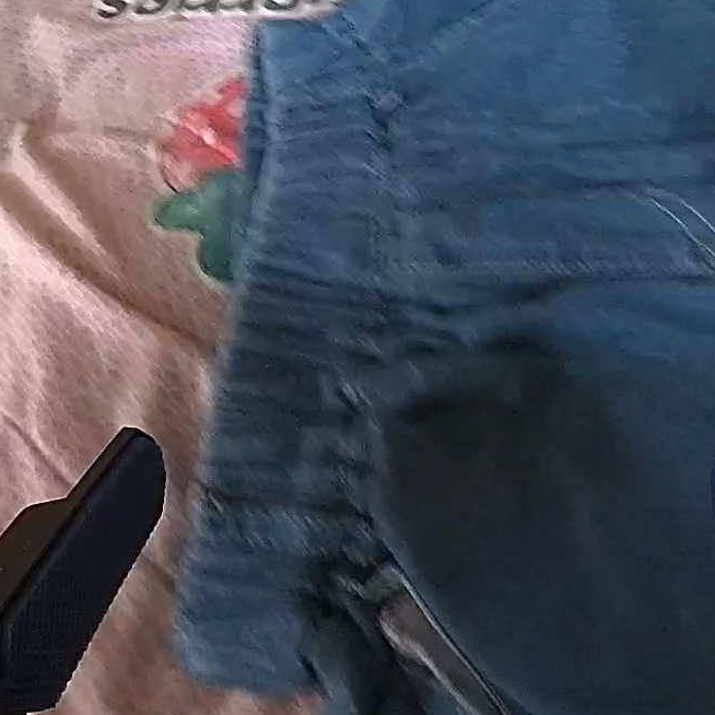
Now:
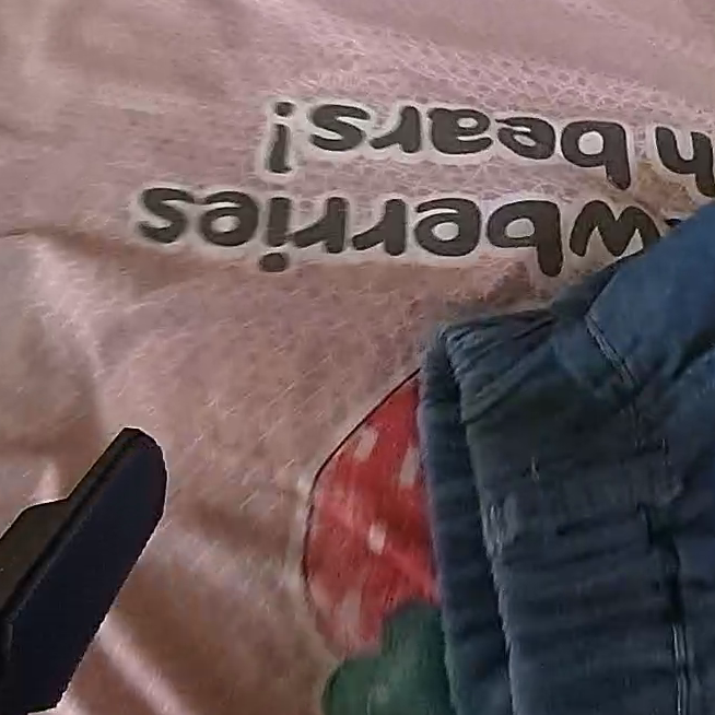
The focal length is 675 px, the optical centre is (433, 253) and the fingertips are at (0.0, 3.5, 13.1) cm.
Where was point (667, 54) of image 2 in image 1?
out of view
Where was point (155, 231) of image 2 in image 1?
[108, 13]
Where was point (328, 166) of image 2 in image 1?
out of view
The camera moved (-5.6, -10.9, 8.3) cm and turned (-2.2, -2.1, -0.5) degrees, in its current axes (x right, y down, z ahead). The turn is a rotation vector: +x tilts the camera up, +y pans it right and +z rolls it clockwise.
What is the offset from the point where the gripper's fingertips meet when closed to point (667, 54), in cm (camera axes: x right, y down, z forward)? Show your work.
In image 1: out of view, so can't triangulate
Estimated depth ≈ 21.7 cm
Right of the camera ≈ 8.1 cm
Down from the camera ≈ -6.9 cm
From the fingertips = (right, down, depth) - fingertips = (8.1, -6.9, 21.7) - (0.0, 3.5, 13.1) = (8.1, -10.4, 8.6) cm
Between the fingers? no
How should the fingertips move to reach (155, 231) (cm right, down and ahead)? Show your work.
In image 1: (108, 13)
Lens distortion: too large to triangulate
Estimated depth ≈ 16.9 cm
Right of the camera ≈ -7.4 cm
Down from the camera ≈ -0.6 cm
From the fingertips = (right, down, depth) - fingertips = (-7.4, -0.6, 16.9) - (0.0, 3.5, 13.1) = (-7.4, -4.1, 3.8) cm
Between the fingers? no
